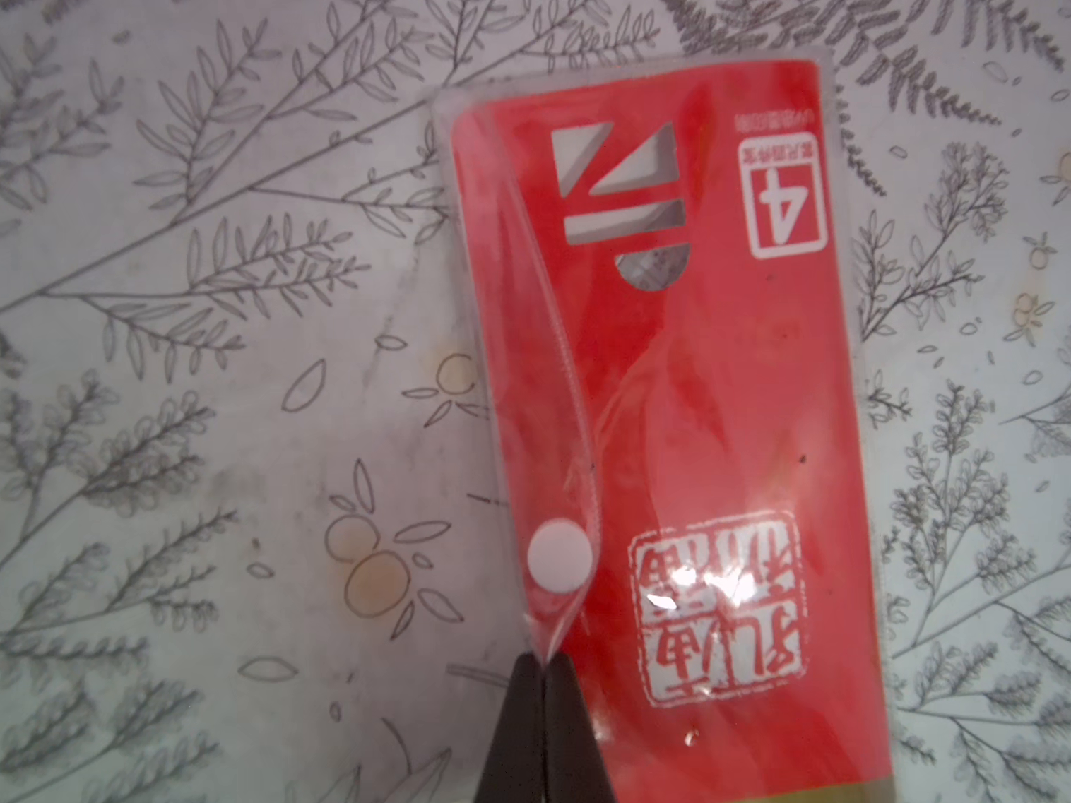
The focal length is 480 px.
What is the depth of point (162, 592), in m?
0.088
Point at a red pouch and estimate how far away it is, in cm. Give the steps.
Location: (720, 643)
Opposite edges: (509, 487), (859, 443)
Size in the image = √((859 − 509)² + (487 − 443)²) = 353 px
Actual size ≈ 7.7 cm
Depth = focal length × actual size ÷ size in the image = 480 × 7.7 ÷ 353 = 10.5 cm
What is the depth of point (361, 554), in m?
0.094
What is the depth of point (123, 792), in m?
0.086
